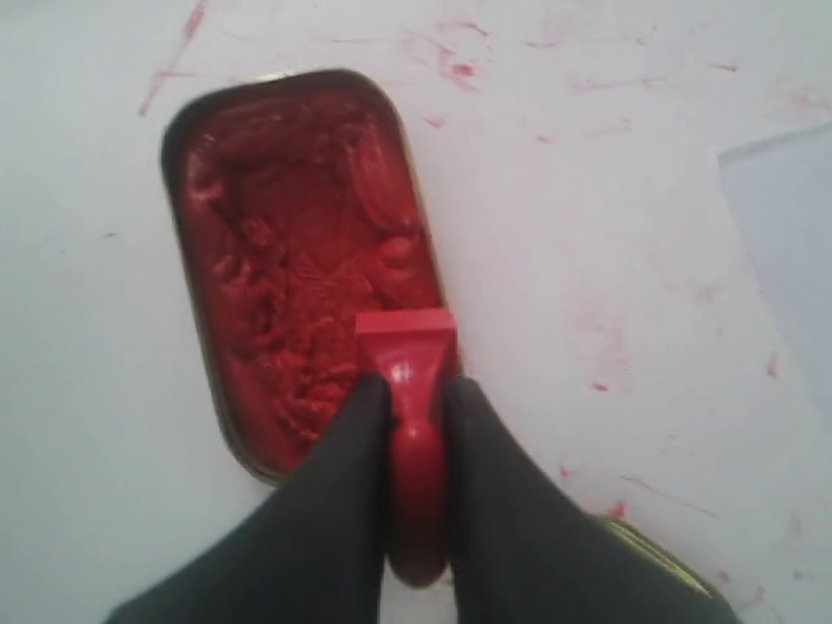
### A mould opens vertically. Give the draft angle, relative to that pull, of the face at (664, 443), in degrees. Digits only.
90

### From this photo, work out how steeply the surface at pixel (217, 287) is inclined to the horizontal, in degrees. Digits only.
11

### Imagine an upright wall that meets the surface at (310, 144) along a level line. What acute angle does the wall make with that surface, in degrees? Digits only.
58

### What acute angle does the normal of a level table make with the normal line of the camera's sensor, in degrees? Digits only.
3

